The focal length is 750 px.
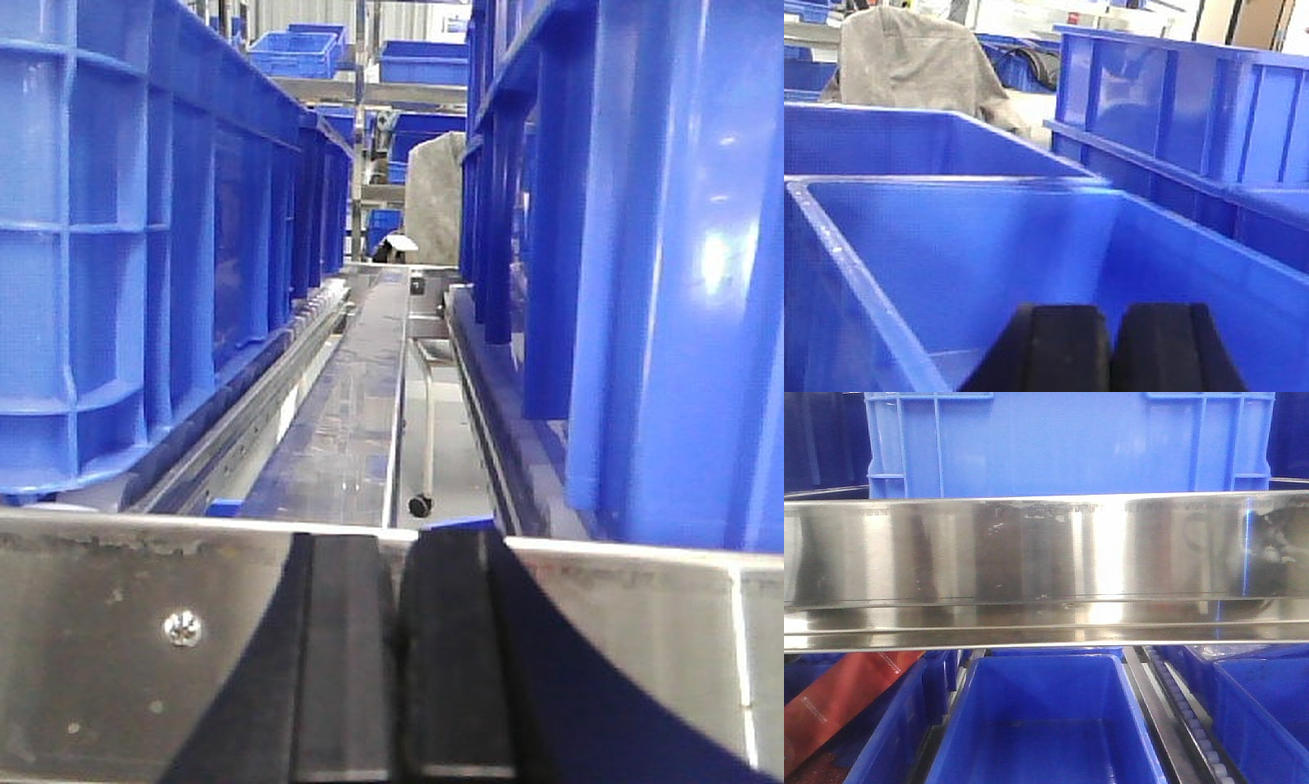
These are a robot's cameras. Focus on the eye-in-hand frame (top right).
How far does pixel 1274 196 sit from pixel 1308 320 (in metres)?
0.366

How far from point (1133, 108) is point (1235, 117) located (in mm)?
197

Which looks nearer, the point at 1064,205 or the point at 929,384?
the point at 929,384

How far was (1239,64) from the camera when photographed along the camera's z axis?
80.6 centimetres

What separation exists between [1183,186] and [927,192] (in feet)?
1.142

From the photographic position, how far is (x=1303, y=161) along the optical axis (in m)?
0.877

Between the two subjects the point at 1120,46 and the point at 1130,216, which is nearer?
the point at 1130,216

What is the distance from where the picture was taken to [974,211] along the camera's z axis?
66.8cm

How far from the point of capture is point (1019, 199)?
26.88 inches

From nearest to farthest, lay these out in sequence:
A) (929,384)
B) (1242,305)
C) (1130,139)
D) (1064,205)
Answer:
(929,384) < (1242,305) < (1064,205) < (1130,139)

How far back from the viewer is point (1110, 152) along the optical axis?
101.3 cm

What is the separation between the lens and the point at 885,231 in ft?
2.097

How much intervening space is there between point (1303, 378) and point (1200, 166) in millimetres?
394

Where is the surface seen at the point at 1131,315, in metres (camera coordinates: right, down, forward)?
(0.013, 0.018, 0.113)

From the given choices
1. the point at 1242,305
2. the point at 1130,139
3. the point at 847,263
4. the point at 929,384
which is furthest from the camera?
the point at 1130,139

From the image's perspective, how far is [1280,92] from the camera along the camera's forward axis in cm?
83.4

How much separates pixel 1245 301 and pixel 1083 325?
461mm

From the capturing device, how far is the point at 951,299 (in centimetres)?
68.4

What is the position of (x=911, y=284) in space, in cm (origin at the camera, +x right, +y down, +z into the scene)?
(-11.5, 7.6, 66.4)

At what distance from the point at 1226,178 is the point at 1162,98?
0.489 ft

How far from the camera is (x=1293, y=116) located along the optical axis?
0.850 m

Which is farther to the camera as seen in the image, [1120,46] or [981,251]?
[1120,46]

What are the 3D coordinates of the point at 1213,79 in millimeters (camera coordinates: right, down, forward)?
(191, -133, 839)
